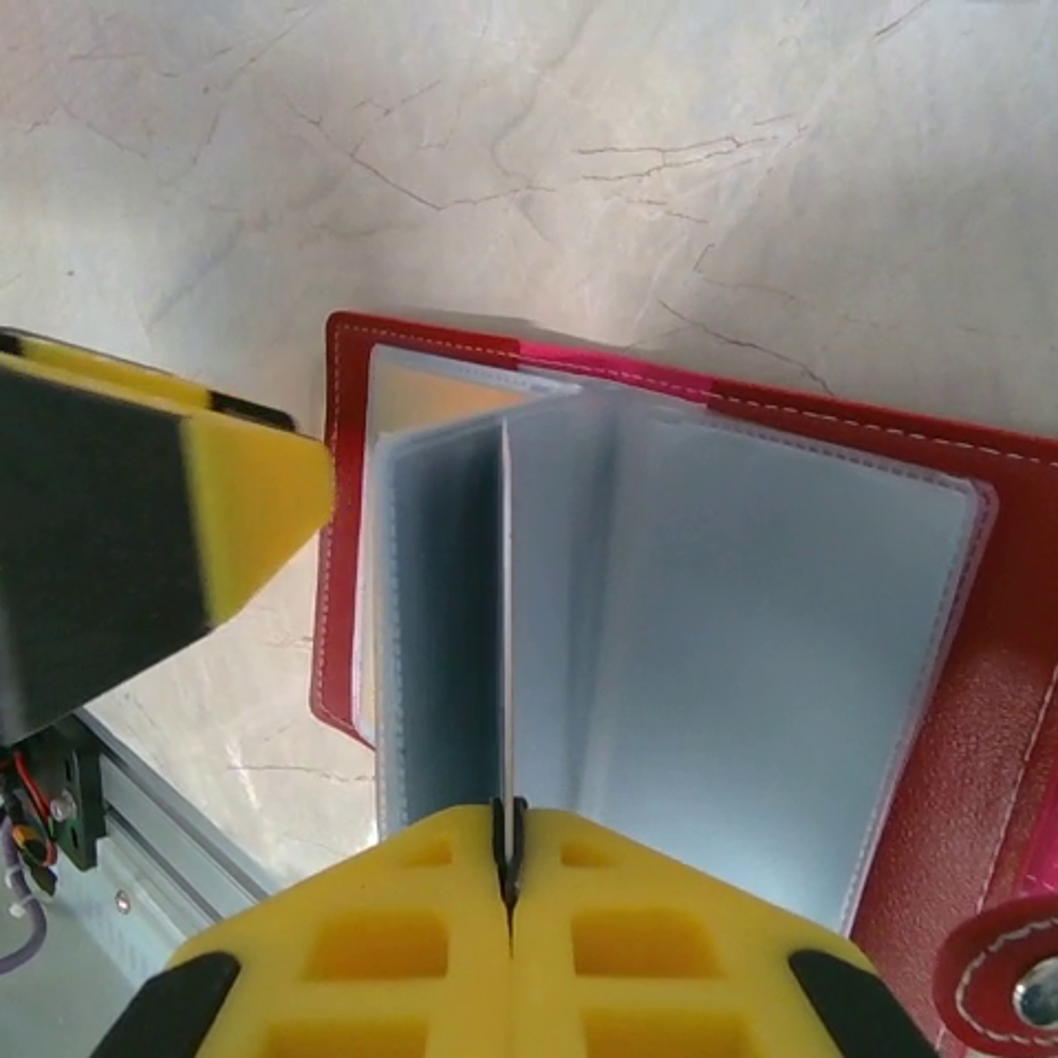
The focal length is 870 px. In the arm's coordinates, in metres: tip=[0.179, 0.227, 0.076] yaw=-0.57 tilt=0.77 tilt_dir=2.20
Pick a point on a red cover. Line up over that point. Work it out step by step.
Red cover: pixel (984, 781)
Where the gripper would land: (776, 685)
Gap right in the image ≈ 0.030 m
Gap up in the image ≈ -0.007 m
Image right, in the arm's axes = (cos(yaw), sin(yaw)) = (cos(-0.57), sin(-0.57)) = (0.842, -0.540)
Image up, in the arm's axes = (-sin(yaw), cos(yaw)) = (0.540, 0.842)
Move = gap right × image right + gap up × image up = 0.030 × (0.842, -0.540) + (-0.007) × (0.540, 0.842) = (0.021, -0.022) m
Target = tip + move = (0.179, 0.227) + (0.021, -0.022) = (0.200, 0.205) m
Distance to move = √(0.021² + (-0.022)²) = 0.030 m
Lined up already (within 0.02 m)? 0.030 ≥ 0.02, so no
